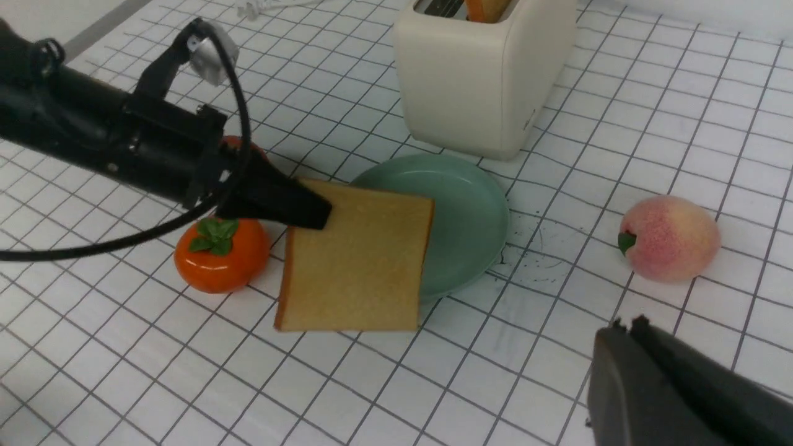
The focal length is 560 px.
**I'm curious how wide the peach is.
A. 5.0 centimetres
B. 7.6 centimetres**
B

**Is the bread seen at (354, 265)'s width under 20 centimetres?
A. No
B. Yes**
B

